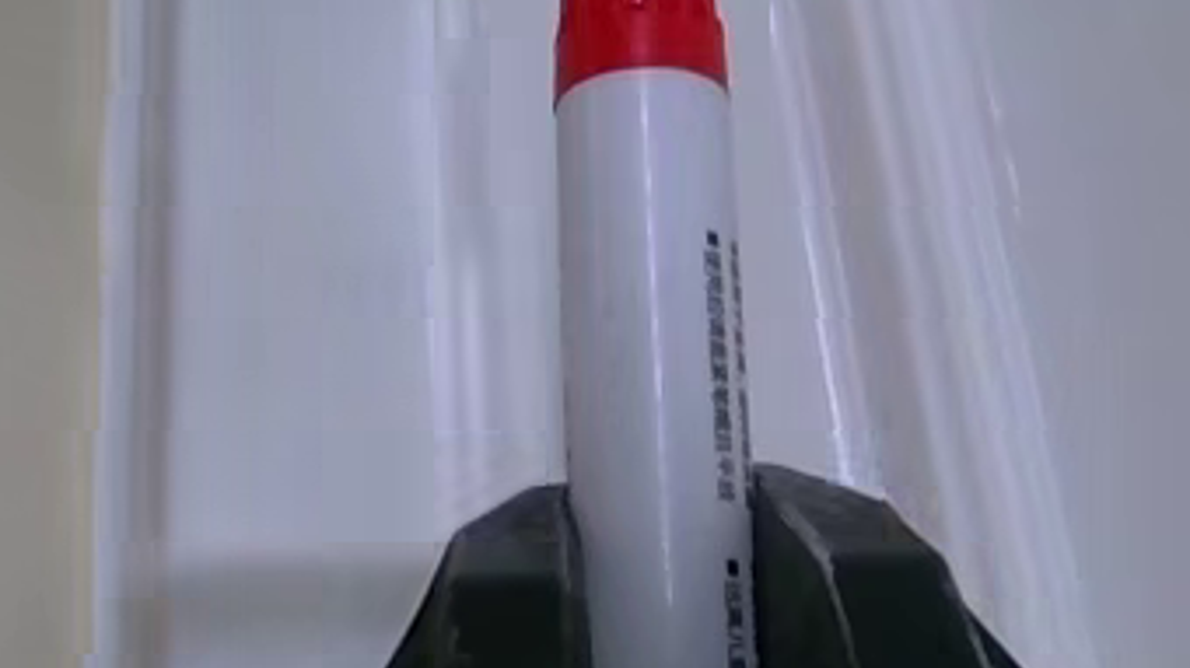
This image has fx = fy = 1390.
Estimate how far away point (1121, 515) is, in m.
0.150
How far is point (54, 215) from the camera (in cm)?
15.7
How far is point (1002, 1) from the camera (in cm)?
16.6
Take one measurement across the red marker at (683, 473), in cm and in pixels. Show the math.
Actual size ≈ 1.2 cm
Opposite edges: (573, 480), (747, 469)
Size in the image = √((747 - 573)² + (480 - 469)²) = 174 px
